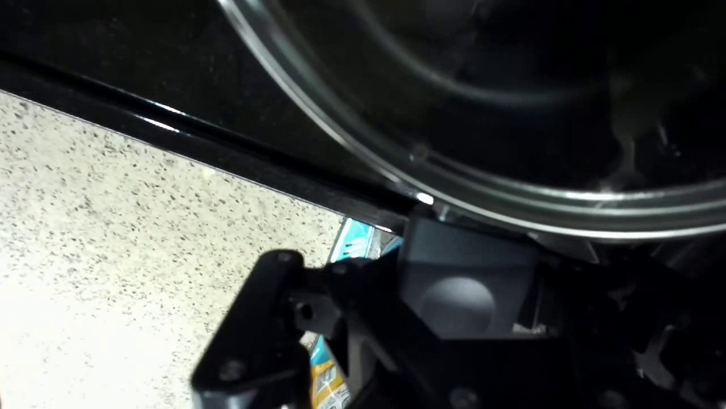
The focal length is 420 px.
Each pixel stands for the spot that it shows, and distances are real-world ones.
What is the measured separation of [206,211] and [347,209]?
0.451 ft

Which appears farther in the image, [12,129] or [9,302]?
[9,302]

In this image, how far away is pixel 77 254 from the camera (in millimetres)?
354

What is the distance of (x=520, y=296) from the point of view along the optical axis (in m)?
0.103

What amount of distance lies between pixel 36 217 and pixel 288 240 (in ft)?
0.680

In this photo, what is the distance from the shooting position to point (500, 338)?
0.099 meters

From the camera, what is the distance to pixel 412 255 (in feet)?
0.425

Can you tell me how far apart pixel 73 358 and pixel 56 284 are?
0.110 m

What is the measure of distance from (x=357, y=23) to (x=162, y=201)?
0.213 metres

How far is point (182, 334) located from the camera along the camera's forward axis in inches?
15.54

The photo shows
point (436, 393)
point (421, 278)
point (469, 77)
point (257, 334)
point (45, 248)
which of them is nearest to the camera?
point (436, 393)

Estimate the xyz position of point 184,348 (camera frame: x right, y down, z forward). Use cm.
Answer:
(-17.7, 13.9, 40.6)

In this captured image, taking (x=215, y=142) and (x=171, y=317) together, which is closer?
(x=215, y=142)

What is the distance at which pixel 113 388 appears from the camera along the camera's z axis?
1.503ft

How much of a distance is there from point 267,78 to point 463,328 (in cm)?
16.4

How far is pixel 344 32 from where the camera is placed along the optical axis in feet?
0.611

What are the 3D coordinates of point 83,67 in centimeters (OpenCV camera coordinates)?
(-14.5, -7.1, 21.4)

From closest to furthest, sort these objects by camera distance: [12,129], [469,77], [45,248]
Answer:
[469,77] → [12,129] → [45,248]

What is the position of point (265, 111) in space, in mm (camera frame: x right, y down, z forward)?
(-52, -49, 217)

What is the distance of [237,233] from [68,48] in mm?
160

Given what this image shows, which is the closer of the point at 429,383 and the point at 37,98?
the point at 429,383

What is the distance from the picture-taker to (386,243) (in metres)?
0.306

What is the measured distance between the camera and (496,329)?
11.1cm
